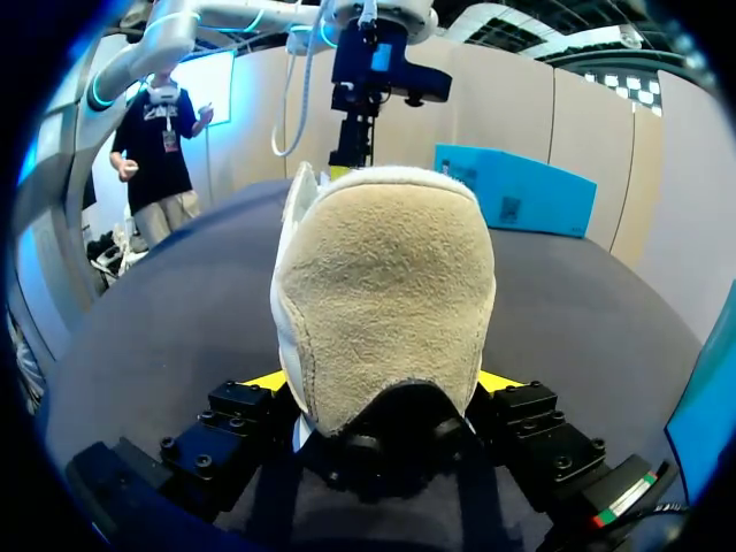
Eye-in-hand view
Prompt: How far are point (533, 332) and point (357, 397) from each other? Answer in inches.
Response: 6.9

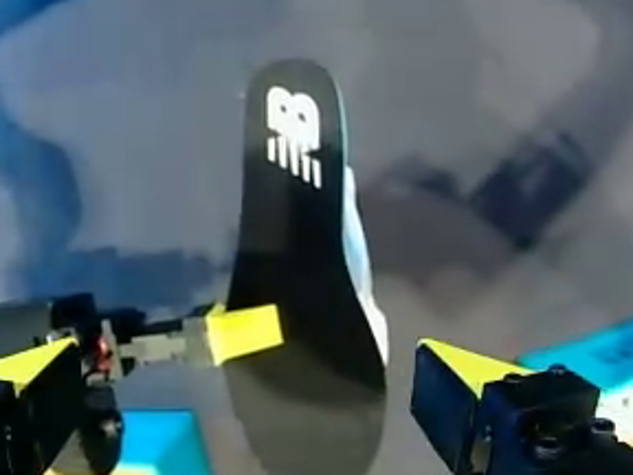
Prompt: How far are point (207, 390) and point (36, 89) from each other? Answer in inches.
Response: 18.4

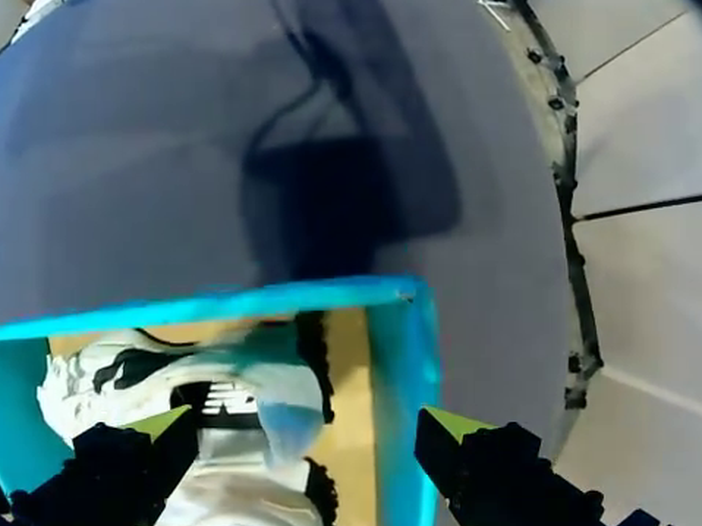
Prompt: How far are point (364, 515) and point (200, 151) from each other? Answer in inches.
Response: 15.9

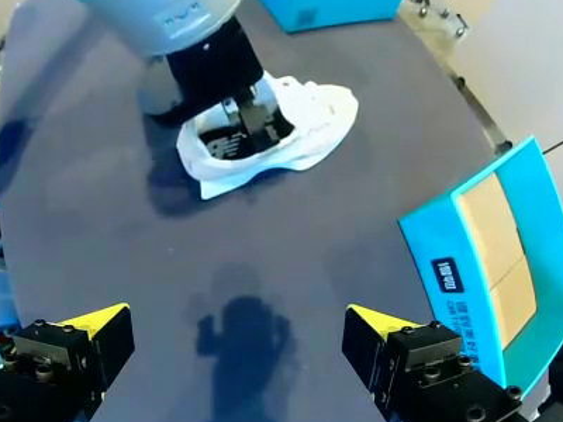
Prompt: How far are point (256, 350) and point (93, 155) from each other? Answer in inches.
Response: 15.7

